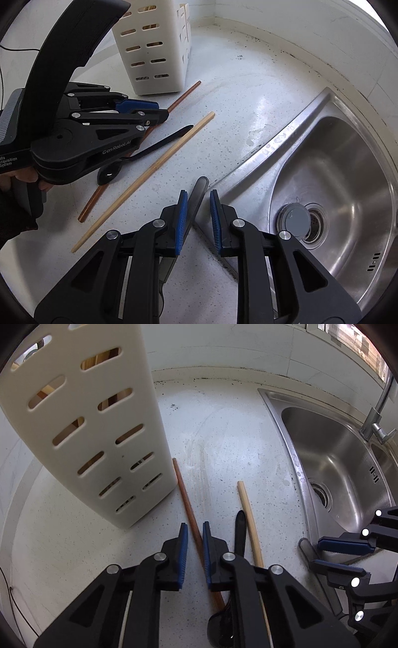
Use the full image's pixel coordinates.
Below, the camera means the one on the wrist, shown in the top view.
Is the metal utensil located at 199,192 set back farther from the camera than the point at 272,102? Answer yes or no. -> No
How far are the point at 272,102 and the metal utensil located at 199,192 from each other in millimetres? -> Approximately 165 mm
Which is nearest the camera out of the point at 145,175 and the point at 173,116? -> The point at 145,175
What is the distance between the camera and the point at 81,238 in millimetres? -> Approximately 112 mm
